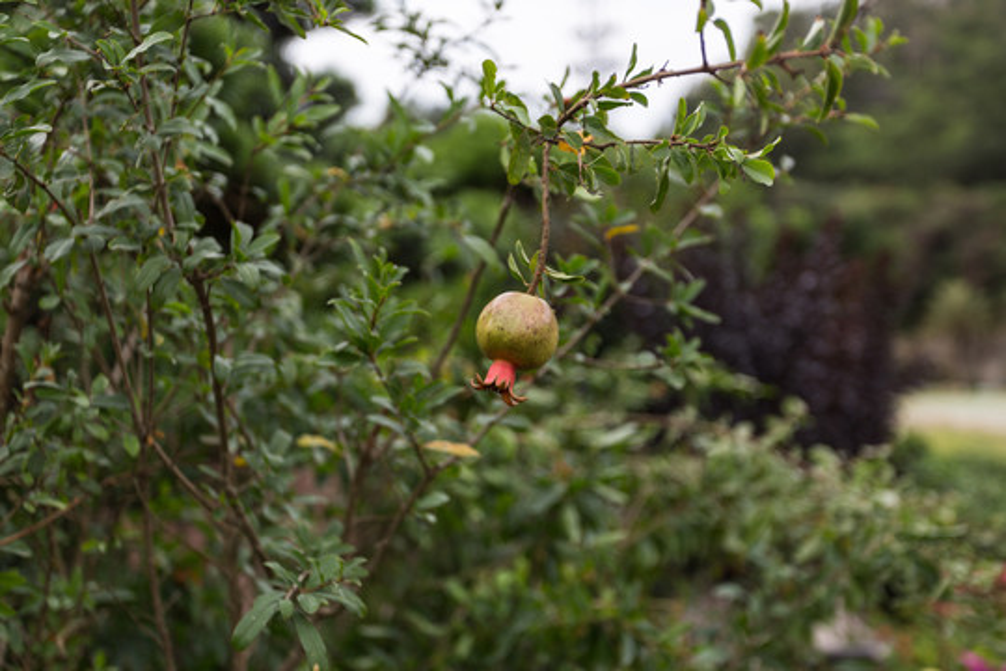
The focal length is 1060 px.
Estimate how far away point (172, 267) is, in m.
0.955
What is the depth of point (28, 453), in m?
1.034
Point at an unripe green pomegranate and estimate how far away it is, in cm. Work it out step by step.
Position in the image: (515, 340)
Edges: (496, 392), (530, 295)
Apparent size = √((530 - 496)² + (392 - 295)²) = 103 px
True size ≈ 7.1 cm
Depth = focal length × true size / apparent size = 1060 × 7.1 / 103 = 73.1 cm
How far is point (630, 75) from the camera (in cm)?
82.1
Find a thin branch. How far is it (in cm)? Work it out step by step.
Position in the image: (693, 71)
Edges: (559, 116), (835, 49)
Apparent size = √((835 - 559)² + (116 - 49)²) = 284 px
True size ≈ 21.3 cm
Depth = focal length × true size / apparent size = 1060 × 21.3 / 284 = 79.5 cm
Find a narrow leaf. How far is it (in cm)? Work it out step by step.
Position in the image: (829, 88)
Edges: (822, 120), (833, 62)
Apparent size = √((833 - 822)² + (120 - 62)²) = 59 px
True size ≈ 4.4 cm
Depth = focal length × true size / apparent size = 1060 × 4.4 / 59 = 79.1 cm
